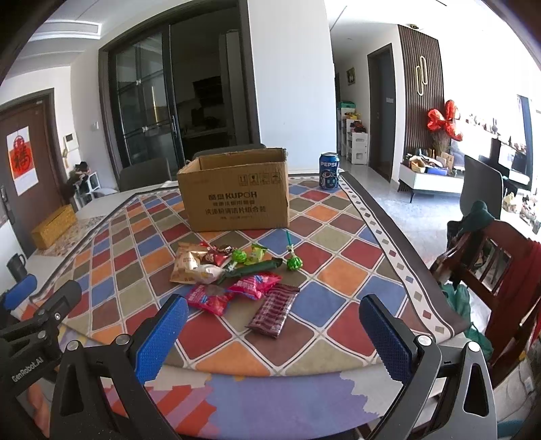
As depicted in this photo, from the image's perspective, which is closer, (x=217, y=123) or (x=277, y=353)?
(x=277, y=353)

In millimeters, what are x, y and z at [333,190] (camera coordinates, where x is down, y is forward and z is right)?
(-131, 615, 185)

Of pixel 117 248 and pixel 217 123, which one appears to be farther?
pixel 217 123

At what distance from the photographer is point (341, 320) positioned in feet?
0.813

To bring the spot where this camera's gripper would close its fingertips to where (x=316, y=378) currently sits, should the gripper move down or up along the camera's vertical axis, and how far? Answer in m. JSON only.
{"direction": "down", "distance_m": 0.125}

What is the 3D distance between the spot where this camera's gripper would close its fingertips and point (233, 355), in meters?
0.147

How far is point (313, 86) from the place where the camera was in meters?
1.241

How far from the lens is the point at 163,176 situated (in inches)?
38.89

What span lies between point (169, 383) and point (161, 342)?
0.189 meters

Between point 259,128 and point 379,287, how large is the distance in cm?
146.5

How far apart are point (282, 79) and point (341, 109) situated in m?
2.861

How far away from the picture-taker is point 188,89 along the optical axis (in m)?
2.886

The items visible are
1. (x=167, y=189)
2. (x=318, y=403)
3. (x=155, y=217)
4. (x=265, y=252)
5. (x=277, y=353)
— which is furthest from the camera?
(x=167, y=189)

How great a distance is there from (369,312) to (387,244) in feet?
1.094

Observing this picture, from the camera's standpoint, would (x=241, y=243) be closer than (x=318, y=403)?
No

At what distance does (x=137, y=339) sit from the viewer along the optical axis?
0.203 feet

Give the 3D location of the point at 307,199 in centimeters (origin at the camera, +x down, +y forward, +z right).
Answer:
(-9.2, 57.0, 9.5)

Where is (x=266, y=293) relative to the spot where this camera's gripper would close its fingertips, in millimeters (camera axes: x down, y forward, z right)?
(54, 174, -11)

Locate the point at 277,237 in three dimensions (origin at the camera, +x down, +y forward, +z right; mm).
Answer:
(10, 430, 8)

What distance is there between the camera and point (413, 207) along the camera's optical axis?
6.497ft

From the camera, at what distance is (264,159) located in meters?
0.504

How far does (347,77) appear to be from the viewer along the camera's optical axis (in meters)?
3.272

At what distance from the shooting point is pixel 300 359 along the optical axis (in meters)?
0.206

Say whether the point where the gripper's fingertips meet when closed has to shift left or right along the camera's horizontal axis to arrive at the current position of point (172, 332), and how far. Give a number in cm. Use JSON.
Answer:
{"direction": "left", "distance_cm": 5.0}

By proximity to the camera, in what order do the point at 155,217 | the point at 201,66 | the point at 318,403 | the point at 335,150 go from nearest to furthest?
the point at 318,403 < the point at 155,217 < the point at 335,150 < the point at 201,66

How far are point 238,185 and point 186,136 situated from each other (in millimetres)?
3612

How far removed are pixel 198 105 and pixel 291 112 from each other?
2.692m
